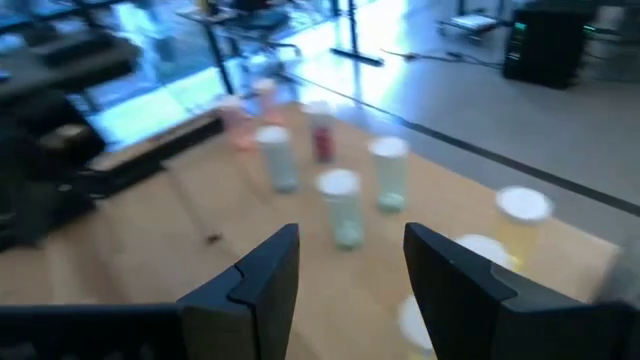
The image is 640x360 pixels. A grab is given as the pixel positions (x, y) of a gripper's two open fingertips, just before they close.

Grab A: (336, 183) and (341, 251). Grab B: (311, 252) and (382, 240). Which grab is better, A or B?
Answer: A

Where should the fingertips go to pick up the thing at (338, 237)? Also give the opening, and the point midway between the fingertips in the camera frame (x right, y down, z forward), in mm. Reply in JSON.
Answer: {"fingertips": [[310, 217], [374, 208]], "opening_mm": 47, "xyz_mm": [11, 24, 237]}

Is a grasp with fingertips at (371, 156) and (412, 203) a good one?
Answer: Yes

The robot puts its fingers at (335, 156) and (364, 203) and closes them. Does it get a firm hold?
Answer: No

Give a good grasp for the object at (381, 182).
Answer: [[366, 172], [413, 184]]

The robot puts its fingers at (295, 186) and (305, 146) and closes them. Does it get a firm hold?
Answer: No

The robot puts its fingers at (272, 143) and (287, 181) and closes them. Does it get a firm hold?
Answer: Yes

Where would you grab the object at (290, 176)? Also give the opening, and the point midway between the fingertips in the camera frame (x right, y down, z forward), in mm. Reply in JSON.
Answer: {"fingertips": [[260, 161], [298, 164]], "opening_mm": 38, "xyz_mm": [-44, -16, 300]}

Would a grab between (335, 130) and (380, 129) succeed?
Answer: No

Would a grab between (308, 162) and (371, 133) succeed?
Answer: No

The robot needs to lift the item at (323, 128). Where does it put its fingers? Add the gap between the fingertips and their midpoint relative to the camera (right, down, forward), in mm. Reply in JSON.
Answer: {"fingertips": [[297, 131], [349, 130]], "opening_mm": 54, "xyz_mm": [-4, -50, 332]}

